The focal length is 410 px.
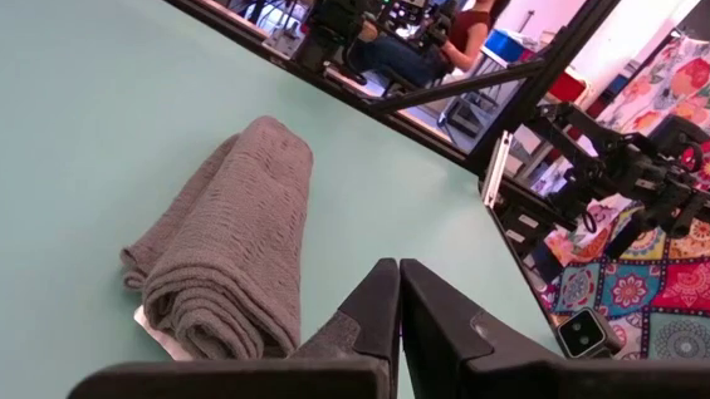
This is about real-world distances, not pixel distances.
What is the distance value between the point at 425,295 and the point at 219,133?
37.9cm

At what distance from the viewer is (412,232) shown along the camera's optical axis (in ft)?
1.59

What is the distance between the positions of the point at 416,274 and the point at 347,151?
0.48 m

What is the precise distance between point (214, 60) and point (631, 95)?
6.474ft

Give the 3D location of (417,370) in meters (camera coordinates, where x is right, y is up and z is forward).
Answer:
(0.013, -0.036, 0.084)

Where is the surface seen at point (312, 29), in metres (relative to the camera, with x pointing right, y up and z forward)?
(-0.070, 0.281, 0.677)

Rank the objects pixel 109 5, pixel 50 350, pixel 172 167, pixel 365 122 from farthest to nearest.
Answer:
pixel 365 122 > pixel 109 5 > pixel 172 167 > pixel 50 350

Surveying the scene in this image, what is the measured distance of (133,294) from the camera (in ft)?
0.76

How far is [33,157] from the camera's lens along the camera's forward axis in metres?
0.27

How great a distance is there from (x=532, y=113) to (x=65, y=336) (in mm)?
815

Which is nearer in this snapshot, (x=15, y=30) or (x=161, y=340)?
(x=161, y=340)

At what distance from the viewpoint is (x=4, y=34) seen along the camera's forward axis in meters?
0.35

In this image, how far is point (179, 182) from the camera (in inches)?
12.83

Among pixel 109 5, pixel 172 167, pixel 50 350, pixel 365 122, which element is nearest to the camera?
pixel 50 350

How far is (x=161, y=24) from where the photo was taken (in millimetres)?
554

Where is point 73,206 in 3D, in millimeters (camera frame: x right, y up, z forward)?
(-176, -4, 254)

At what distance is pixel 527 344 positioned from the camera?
0.06 m

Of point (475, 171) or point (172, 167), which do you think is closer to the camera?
point (172, 167)

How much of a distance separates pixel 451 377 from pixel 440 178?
0.65 m

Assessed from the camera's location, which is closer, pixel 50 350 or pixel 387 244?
pixel 50 350

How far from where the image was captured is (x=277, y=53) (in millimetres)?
678

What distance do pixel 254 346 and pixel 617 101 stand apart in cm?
221.2

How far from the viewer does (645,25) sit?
2.26m
